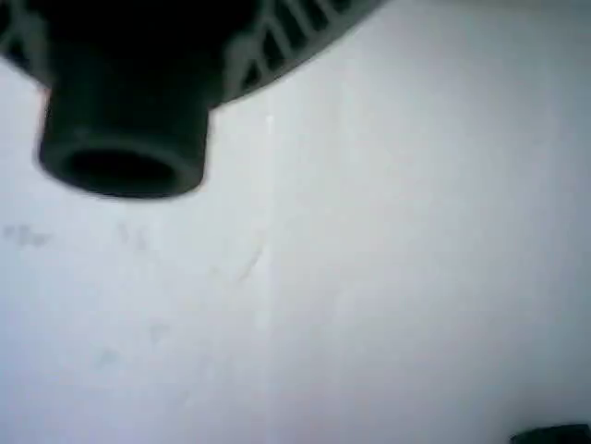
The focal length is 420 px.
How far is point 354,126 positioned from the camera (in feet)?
0.46

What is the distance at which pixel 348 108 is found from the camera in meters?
0.14

